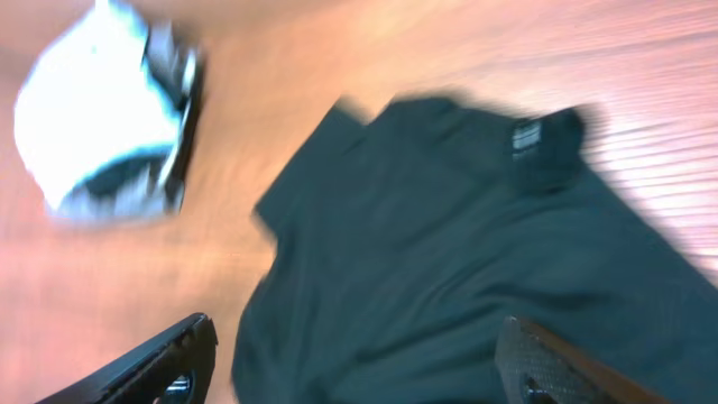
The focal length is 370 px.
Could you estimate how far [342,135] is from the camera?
1.620 ft

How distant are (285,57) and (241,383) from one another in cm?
47.6

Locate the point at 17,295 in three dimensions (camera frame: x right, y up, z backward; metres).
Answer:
(-0.680, -0.191, -0.725)

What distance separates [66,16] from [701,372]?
0.900 metres

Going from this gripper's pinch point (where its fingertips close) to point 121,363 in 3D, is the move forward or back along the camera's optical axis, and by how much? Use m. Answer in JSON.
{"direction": "back", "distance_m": 0.029}

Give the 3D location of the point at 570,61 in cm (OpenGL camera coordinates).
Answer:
(23.5, 15.2, -39.5)

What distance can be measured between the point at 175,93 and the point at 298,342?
44.5cm

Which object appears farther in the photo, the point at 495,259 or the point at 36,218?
the point at 36,218

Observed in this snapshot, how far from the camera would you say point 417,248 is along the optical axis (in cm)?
41.4

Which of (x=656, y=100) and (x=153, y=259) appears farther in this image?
(x=153, y=259)

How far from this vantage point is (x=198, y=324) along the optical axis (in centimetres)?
8.7

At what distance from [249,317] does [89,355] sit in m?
0.333

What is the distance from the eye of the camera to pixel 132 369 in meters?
0.063

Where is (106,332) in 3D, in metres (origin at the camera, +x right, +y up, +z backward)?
(-0.410, -0.217, -0.591)

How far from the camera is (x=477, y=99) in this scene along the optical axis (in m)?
0.428

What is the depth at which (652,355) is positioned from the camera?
307 millimetres

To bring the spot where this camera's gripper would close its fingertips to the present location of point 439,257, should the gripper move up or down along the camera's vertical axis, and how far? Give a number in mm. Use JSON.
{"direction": "down", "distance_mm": 28}

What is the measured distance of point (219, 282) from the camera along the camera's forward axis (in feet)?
1.707

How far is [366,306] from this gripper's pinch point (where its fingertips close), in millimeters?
339

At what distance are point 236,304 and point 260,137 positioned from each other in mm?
246

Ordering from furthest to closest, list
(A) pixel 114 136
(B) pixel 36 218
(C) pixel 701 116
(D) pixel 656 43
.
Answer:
(B) pixel 36 218, (A) pixel 114 136, (D) pixel 656 43, (C) pixel 701 116

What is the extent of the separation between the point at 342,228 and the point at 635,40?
37.5cm

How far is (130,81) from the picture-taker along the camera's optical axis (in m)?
0.566

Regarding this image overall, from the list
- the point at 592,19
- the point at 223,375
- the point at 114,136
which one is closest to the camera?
the point at 592,19

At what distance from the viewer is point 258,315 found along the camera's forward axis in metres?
0.479

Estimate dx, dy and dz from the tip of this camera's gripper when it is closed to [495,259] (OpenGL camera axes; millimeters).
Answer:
(145, -27, -283)

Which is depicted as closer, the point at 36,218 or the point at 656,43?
the point at 656,43
